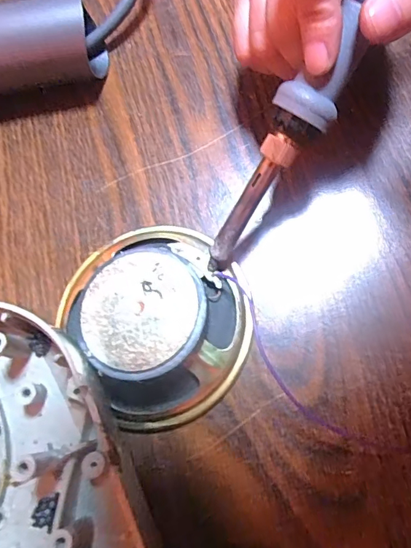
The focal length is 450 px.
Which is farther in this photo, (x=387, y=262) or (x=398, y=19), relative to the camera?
(x=387, y=262)

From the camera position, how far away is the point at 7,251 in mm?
201

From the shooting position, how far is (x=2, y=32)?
0.194 meters

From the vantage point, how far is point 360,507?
159mm

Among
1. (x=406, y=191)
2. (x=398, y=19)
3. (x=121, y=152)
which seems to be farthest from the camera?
(x=121, y=152)

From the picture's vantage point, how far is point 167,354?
157mm

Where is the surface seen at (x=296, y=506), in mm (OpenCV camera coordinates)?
(31, 74, 161)

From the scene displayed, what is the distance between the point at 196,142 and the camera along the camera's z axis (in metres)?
0.205

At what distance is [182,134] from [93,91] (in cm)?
5.1

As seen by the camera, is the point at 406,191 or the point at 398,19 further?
the point at 406,191

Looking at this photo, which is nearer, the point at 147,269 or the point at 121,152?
the point at 147,269

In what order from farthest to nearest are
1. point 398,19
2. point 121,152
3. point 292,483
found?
point 121,152
point 292,483
point 398,19

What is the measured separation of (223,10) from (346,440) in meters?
0.213

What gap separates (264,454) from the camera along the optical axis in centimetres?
16.8

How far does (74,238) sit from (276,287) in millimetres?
87

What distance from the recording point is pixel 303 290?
18.2 cm

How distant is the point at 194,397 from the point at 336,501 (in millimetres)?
58

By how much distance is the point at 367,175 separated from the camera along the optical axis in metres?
0.191

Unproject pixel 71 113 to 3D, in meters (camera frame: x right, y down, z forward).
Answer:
(-0.064, -0.078, 0.216)

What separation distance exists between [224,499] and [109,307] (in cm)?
7.4

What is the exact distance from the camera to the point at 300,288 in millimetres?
182

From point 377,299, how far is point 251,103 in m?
0.109

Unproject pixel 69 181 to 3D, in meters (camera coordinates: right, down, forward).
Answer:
(-0.060, -0.043, 0.207)
